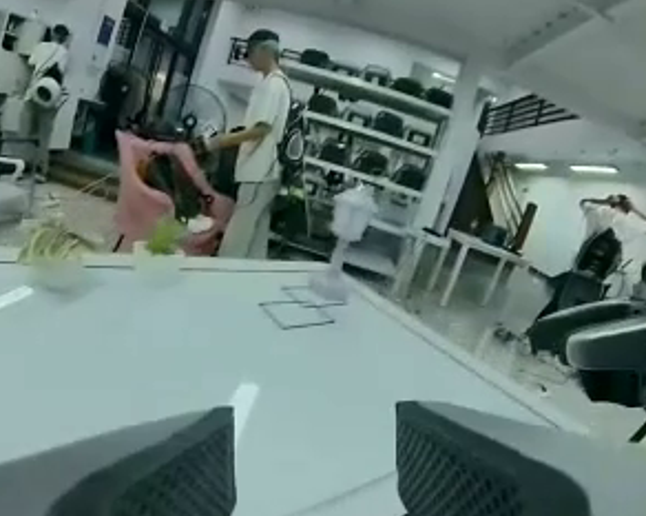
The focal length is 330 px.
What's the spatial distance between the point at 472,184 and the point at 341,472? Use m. approx. 5.34 metres
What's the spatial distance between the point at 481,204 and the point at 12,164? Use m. approx. 5.47 metres
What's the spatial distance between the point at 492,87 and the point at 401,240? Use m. approx. 2.91 metres
